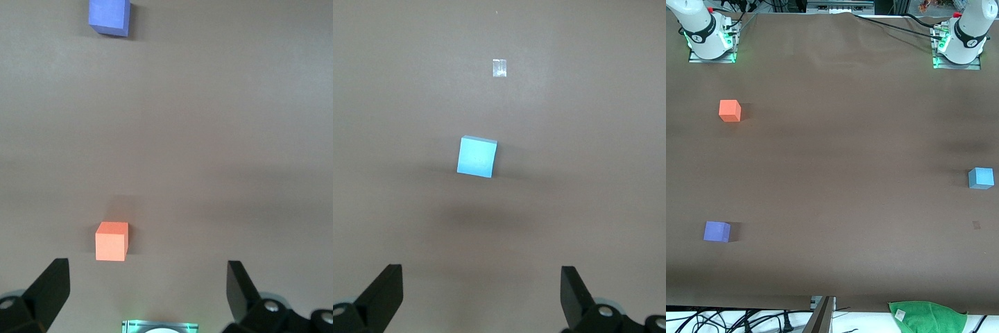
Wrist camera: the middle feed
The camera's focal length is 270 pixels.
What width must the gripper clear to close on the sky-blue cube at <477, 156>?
Just about 6.0 cm.
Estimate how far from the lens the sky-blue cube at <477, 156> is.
45.6 cm.
